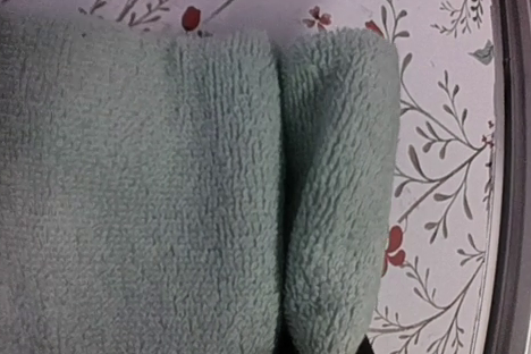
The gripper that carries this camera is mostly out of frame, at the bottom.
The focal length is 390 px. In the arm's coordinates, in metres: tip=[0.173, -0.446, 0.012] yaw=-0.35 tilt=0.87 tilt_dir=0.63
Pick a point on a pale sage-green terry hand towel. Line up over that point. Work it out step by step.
Pale sage-green terry hand towel: at (177, 196)
Where the gripper would land: (306, 339)
Offset right in the image: about -0.040 m
Offset up in the image: about 0.037 m
Image right, in the arm's axes = (cos(yaw), sin(yaw)) = (cos(-0.35), sin(-0.35)) = (0.939, -0.343)
Image up, in the arm's axes = (-sin(yaw), cos(yaw)) = (0.343, 0.939)
Move = offset right * image right + offset up * image up = -0.040 * (0.939, -0.343) + 0.037 * (0.343, 0.939) = (-0.025, 0.048) m
Goal = tip + move = (0.173, -0.446) + (-0.025, 0.048) = (0.148, -0.398) m
Length of the move = sqrt((-0.025)^2 + 0.048^2) = 0.054 m
Lined up before moving (within 0.02 m)? 0.054 >= 0.02, so no
